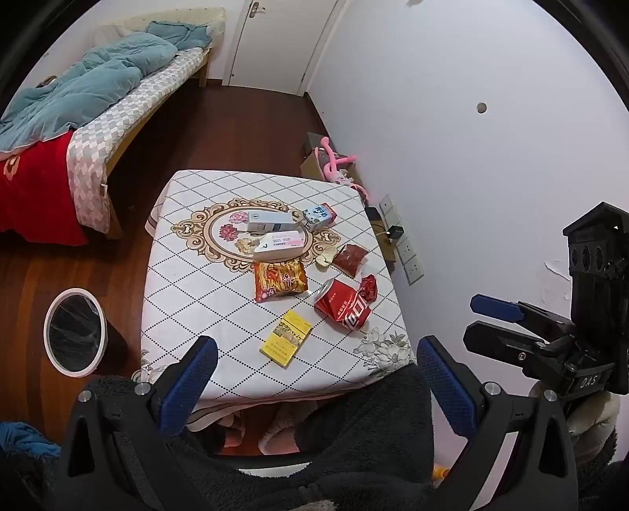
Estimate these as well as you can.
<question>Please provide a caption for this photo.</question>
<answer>A gripper faces a cloth-covered table holding assorted packages in a bedroom with a dark wooden floor.</answer>
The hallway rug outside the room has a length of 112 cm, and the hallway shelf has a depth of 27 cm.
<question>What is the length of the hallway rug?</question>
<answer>The hallway rug has a length of 112 cm.</answer>
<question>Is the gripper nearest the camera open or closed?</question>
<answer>It is open.</answer>
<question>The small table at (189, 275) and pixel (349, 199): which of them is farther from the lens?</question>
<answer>Pixel (349, 199)</answer>
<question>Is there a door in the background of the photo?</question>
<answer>Yes, a white door is visible in the background.</answer>
